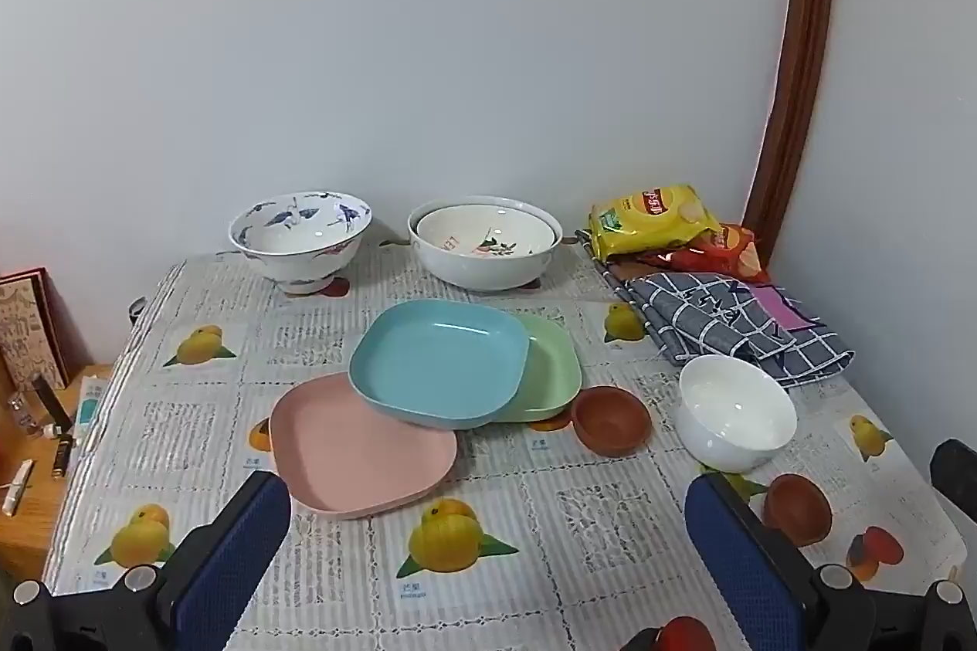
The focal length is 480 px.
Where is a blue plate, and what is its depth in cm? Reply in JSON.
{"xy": [439, 363], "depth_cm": 41.5}
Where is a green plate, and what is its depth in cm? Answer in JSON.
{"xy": [550, 384], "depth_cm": 45.3}
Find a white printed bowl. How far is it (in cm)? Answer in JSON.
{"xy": [301, 237], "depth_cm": 59.7}
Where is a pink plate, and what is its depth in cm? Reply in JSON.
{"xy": [348, 460], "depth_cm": 36.1}
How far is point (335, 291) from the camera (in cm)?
55.5
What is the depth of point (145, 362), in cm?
42.0
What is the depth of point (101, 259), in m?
0.558
